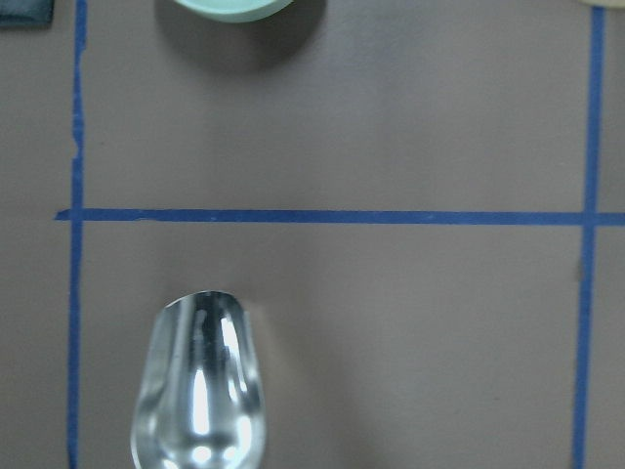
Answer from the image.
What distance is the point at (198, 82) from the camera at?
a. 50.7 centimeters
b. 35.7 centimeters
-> b.
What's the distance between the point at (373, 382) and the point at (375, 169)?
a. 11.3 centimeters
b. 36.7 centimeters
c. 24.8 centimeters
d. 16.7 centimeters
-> d.
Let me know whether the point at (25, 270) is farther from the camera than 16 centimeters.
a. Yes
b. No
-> a.
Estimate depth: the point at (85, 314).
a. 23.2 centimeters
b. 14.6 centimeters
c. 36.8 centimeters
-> c.
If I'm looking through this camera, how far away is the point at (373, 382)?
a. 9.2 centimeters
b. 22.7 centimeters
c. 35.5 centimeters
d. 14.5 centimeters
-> c.
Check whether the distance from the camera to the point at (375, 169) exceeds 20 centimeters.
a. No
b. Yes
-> b.
